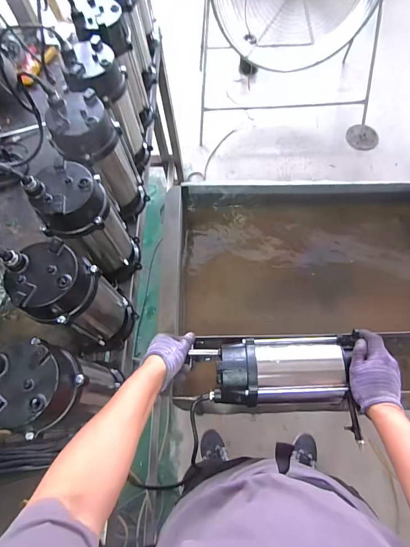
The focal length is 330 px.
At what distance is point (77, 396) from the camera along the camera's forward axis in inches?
20.00

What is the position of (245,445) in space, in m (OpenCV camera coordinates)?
(0.187, 0.771, 1.437)

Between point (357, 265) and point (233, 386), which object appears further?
point (357, 265)

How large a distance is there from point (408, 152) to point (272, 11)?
3.773 ft

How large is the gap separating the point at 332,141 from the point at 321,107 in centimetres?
33.1

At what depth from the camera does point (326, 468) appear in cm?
122.1

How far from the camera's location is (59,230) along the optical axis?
618 mm

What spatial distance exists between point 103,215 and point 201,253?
1.184ft

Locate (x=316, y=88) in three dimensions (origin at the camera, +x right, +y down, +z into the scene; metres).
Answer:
(0.832, -1.349, 2.396)

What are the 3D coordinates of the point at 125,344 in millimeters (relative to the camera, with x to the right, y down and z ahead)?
(-175, 163, 761)

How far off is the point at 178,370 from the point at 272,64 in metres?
1.970

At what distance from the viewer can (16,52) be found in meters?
1.159

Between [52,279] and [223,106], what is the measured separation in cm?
197.9

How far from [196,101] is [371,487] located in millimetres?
2152

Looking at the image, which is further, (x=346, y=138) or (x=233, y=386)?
(x=346, y=138)

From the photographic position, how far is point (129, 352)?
77.4 centimetres

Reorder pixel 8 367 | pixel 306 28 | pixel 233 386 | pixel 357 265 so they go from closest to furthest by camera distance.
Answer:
1. pixel 8 367
2. pixel 233 386
3. pixel 357 265
4. pixel 306 28

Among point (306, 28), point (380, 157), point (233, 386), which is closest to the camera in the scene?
point (233, 386)

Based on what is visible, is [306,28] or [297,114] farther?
[297,114]

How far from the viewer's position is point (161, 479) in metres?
1.340

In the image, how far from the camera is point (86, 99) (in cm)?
66.6

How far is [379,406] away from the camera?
1.643 feet

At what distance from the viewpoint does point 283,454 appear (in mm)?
468
